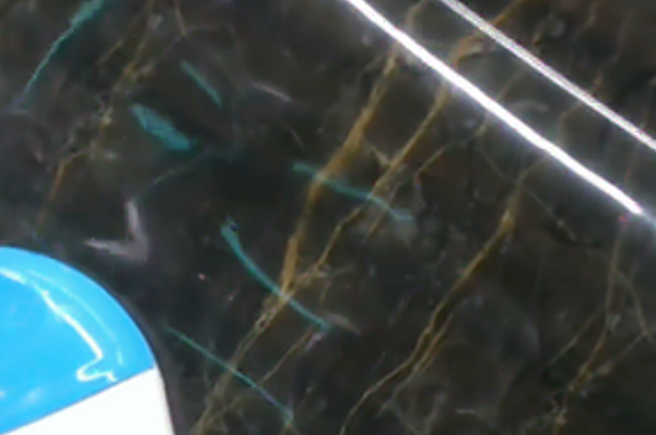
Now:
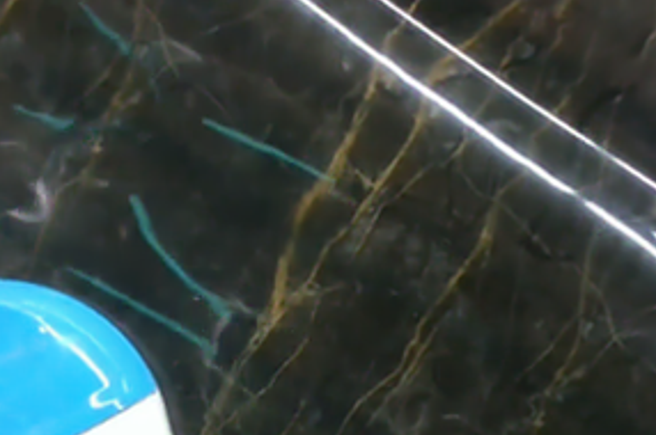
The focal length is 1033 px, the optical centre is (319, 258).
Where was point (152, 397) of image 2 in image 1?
[149, 372]
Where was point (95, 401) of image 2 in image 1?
[87, 373]
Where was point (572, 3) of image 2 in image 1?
out of view
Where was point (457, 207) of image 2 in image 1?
[478, 189]
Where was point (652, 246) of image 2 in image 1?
out of view
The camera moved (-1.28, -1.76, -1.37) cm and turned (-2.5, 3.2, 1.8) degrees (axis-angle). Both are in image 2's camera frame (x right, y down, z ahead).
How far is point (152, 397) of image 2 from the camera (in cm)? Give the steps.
Same point in image 1: (149, 372)
Lens distortion: small
Corrected for the turn = (149, 372) rotated by (2.5, -3.2, -1.8) degrees = (93, 334)
Parallax in y = 334 - 397 = -63 px
Pixels from centre = 334 - 258 = 76 px
Depth = (focal length × move down - pixels from centre × move ahead) / parallax = (1033 × (-1.76) - 76 × (-1.37)) / (-63) = (-1818.08 - (-104.12)) / (-63) = -1713.96 / (-63) = 27.2 cm
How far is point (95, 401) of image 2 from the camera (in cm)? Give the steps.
Same point in image 1: (87, 373)
Lens distortion: small
Corrected for the turn = (87, 373) rotated by (2.5, -3.2, -1.8) degrees = (30, 337)
Parallax in x = 30 - 95 = -65 px
Pixels from centre = 30 - 319 = -289 px
Depth = (focal length × move right - pixels from centre × move ahead) / parallax = (1033 × (-1.28) - (-289) × (-1.37)) / (-65) = (-1322.24 - 395.93) / (-65) = -1718.17 / (-65) = 26.4 cm
